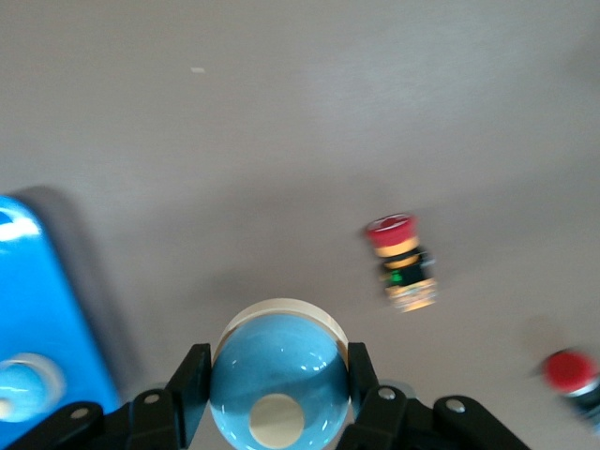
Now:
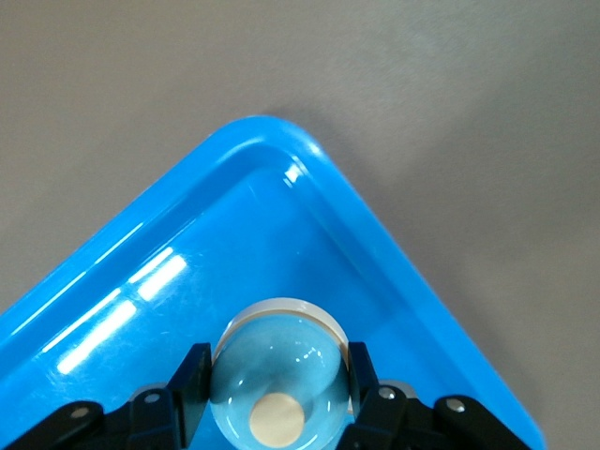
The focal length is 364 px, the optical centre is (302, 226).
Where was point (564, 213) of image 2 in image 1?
[192, 311]
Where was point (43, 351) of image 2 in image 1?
out of view
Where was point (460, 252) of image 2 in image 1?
[127, 307]
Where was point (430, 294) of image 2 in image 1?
[75, 325]
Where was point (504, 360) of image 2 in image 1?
[138, 375]
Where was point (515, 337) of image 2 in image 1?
[147, 366]
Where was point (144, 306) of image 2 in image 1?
out of view
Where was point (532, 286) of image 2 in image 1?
[164, 342]
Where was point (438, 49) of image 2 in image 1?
[142, 190]
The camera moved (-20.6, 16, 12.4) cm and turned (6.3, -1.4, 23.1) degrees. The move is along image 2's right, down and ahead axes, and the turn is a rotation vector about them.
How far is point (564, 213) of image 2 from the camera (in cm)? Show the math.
Same point in image 1: (192, 311)
Lens distortion: small
Without the rotation = (192, 311) rotated by (-6.3, 1.4, -23.1) degrees = (249, 389)
Disparity in x = 249 - 564 = -315 px
Pixels from centre = 249 - 302 = -53 px
Depth = (focal length * move right - pixels from centre * move ahead) / disparity = (364 * (-20.6) - (-53) * 12.4) / (-315) = (-7498.4 - (-657.2)) / (-315) = -6841.2 / (-315) = 21.7 cm
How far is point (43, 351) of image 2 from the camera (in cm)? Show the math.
Same point in image 1: out of view, so can't triangulate
Depth ~ 22.2 cm
